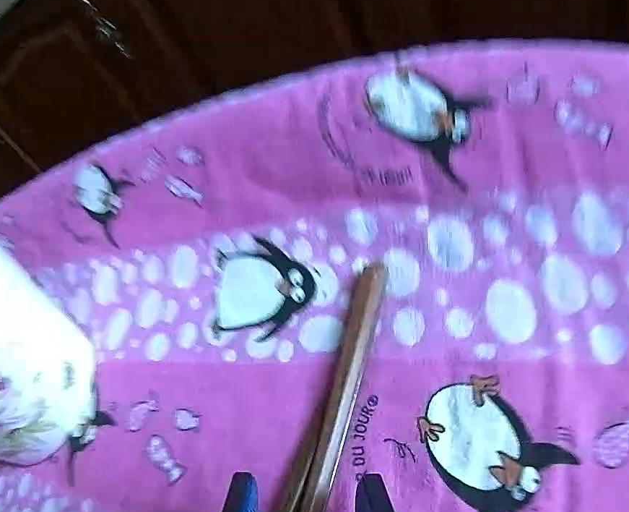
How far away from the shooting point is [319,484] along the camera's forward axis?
0.431 ft

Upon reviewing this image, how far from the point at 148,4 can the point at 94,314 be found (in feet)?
1.887

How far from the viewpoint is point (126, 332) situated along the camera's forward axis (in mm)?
220

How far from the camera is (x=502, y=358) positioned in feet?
0.464

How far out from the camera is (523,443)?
121 millimetres

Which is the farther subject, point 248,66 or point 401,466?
point 248,66

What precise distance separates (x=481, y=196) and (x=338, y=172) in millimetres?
63

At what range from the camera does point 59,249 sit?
0.898ft

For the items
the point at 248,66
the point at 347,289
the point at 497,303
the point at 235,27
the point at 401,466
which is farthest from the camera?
the point at 248,66

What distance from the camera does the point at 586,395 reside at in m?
0.123

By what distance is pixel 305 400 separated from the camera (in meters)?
0.158

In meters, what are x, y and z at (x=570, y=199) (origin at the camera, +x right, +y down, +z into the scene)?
(0.100, -0.028, 0.156)

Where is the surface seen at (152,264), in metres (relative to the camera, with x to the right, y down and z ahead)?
(-0.090, 0.002, 0.239)

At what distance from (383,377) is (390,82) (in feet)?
0.420

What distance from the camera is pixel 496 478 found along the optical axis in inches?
4.61

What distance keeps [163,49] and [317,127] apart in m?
0.595

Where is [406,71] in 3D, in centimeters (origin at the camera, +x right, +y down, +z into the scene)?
(4.1, -8.6, 18.8)

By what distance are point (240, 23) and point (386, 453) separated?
66.0 centimetres

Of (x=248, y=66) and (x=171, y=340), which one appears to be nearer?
(x=171, y=340)

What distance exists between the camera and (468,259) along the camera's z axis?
169 millimetres

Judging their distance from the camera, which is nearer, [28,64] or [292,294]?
[292,294]

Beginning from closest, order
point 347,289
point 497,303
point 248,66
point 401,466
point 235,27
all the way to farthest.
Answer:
point 401,466 → point 497,303 → point 347,289 → point 235,27 → point 248,66

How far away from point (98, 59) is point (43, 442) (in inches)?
27.60
